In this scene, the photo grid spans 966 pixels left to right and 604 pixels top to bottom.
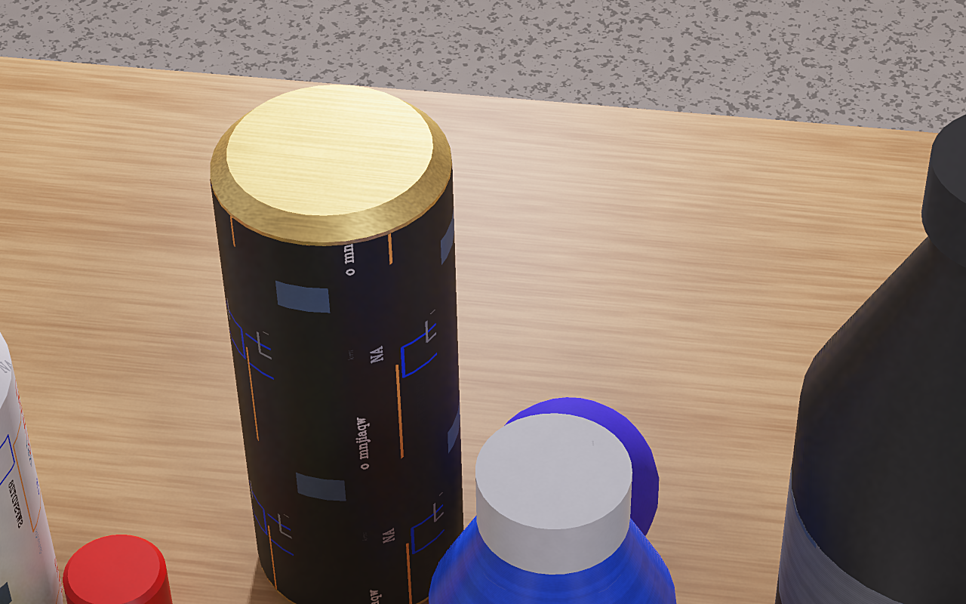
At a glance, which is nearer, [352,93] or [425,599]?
[352,93]

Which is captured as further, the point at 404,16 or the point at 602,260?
the point at 404,16

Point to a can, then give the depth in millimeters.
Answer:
(343, 340), 485 millimeters

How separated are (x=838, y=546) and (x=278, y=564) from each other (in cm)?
18.3

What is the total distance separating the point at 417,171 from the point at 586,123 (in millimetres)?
232

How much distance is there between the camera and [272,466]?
52.2 cm

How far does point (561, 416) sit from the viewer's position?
0.433m

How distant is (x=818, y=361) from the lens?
1.365 ft

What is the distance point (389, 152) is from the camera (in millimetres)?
480

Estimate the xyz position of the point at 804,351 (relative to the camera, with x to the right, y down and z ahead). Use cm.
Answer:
(9.1, 1.4, 62.4)

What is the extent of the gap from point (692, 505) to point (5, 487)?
7.19 inches

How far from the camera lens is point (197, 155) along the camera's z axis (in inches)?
27.25

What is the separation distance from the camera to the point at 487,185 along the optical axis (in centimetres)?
67.9

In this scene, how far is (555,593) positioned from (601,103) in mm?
1487

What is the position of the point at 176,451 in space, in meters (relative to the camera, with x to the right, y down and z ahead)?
(-0.083, 0.040, 0.600)

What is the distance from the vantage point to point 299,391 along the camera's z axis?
0.497m

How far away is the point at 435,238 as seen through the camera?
48.1cm

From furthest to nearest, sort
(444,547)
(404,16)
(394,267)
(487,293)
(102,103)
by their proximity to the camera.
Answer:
(404,16) → (102,103) → (487,293) → (444,547) → (394,267)
